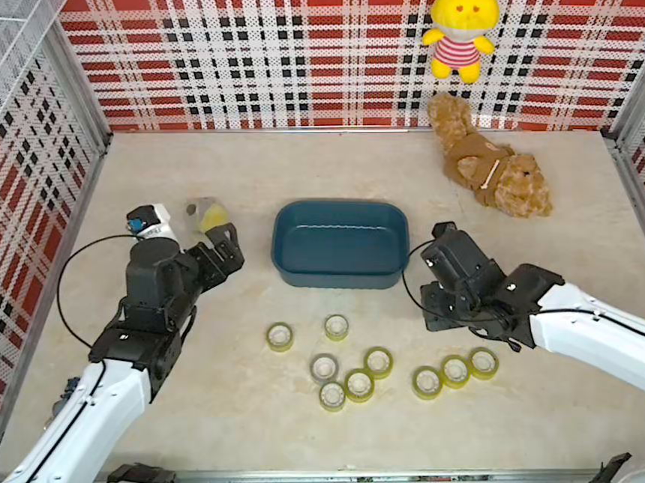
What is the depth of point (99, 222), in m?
1.11
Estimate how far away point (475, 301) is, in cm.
64.8
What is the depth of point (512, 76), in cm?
119.1
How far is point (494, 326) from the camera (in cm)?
60.3
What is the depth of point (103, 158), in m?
1.25
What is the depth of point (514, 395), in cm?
87.3
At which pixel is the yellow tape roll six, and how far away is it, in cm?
(359, 384), 87.9 cm
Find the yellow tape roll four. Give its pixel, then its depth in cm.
(378, 362), 90.4 cm
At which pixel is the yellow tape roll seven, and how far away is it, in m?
(427, 383), 0.877 m
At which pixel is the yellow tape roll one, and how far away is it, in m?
(279, 337), 0.924 m
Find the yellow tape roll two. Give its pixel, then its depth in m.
(336, 327), 0.939 m
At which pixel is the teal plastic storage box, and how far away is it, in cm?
(327, 245), 105.8 cm
